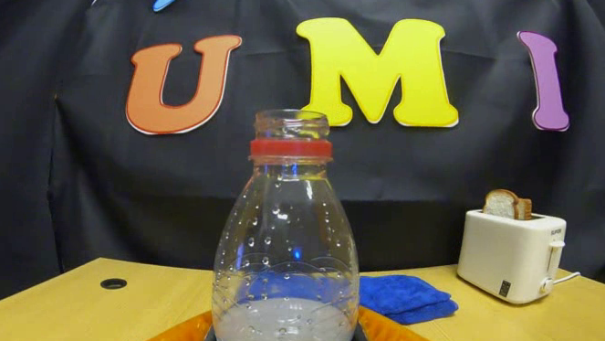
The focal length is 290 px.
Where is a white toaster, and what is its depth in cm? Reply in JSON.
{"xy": [510, 250], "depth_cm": 36.7}
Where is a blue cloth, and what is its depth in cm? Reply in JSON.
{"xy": [396, 295], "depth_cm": 39.9}
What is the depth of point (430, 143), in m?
0.54
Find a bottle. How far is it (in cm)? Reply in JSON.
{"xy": [286, 259], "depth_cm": 9.3}
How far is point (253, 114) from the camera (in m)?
0.58
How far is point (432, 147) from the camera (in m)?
0.54
